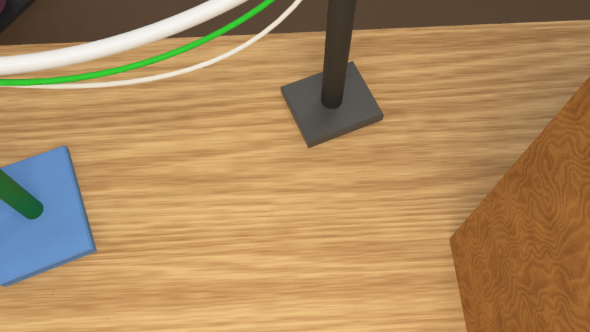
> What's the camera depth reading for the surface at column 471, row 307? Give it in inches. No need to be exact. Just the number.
19
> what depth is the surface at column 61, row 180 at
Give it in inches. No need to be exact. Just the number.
22
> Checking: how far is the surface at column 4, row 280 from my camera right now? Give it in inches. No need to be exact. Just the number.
20
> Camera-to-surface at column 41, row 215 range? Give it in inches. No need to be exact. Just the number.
21
